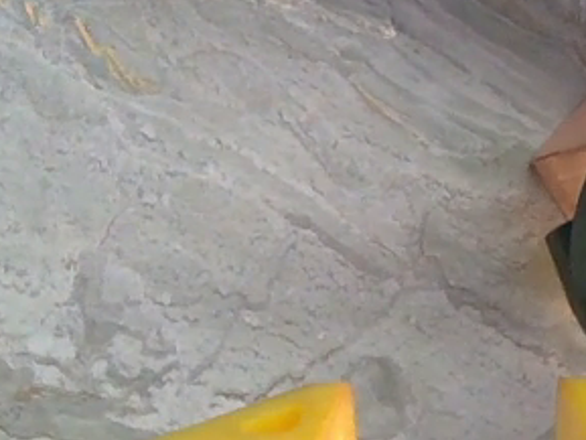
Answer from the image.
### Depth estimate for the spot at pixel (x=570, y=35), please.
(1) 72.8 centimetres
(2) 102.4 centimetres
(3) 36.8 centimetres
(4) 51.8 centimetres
3

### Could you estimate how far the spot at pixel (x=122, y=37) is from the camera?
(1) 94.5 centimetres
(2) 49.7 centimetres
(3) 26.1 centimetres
3

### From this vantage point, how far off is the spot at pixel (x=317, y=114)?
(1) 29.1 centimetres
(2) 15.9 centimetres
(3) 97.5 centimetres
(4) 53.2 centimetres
1

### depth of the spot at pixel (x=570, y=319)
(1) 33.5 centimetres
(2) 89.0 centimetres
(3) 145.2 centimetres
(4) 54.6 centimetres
1

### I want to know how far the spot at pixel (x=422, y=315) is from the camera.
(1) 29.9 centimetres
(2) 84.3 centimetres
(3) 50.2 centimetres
1

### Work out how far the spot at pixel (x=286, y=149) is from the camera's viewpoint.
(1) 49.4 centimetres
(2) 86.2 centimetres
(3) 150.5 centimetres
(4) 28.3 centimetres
4

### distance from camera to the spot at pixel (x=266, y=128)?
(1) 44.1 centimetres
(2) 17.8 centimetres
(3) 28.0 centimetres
3

